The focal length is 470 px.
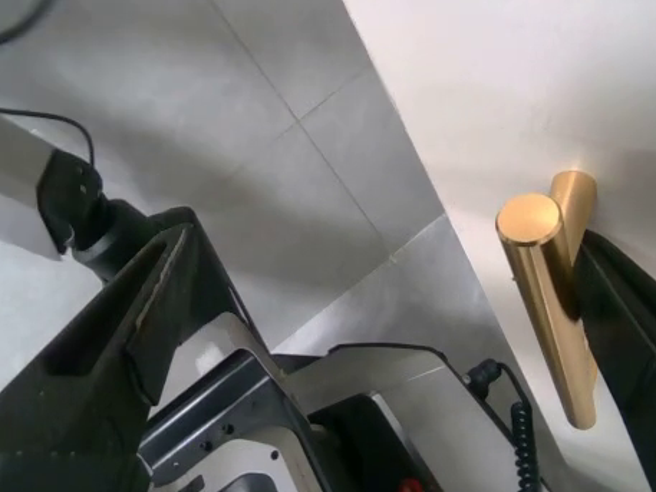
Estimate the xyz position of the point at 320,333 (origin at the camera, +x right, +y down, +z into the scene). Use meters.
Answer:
(-0.016, 0.205, 1.091)

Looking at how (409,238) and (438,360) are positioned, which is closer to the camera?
(438,360)

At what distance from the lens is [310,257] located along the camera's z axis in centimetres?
94.2

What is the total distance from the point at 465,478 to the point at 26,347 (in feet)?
2.320

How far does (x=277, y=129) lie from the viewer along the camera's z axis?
729 mm

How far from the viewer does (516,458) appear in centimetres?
52.1

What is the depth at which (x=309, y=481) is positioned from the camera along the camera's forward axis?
1.222 feet

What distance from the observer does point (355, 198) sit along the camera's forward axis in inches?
34.68

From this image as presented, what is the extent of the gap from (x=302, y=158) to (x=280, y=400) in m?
0.448

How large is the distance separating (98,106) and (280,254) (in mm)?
411

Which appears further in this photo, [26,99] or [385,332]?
[385,332]

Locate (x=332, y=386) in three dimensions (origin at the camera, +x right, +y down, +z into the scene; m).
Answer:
(0.007, 0.205, 0.680)

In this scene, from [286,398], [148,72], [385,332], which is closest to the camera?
[286,398]

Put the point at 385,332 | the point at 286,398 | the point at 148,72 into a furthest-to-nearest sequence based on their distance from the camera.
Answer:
the point at 385,332 → the point at 148,72 → the point at 286,398

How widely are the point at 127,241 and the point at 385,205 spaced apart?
0.533 meters

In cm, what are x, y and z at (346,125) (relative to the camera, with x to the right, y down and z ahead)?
(3.1, -19.8, 77.0)

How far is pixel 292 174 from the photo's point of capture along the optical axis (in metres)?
0.796

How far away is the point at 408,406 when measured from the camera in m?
0.608

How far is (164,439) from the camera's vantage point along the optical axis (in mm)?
446

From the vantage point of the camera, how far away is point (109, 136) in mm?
648

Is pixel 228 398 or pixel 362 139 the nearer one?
pixel 228 398

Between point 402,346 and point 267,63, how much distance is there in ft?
1.450

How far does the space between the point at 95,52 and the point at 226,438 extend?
477mm
